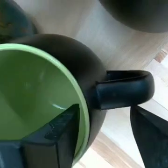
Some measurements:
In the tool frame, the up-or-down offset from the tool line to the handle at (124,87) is 1.0 in up.
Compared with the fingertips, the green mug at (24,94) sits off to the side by 3.0 in left.
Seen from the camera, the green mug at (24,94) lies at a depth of 5.8 in.
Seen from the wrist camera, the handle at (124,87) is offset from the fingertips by 0.3 in right.
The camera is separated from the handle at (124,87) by 3.2 in.
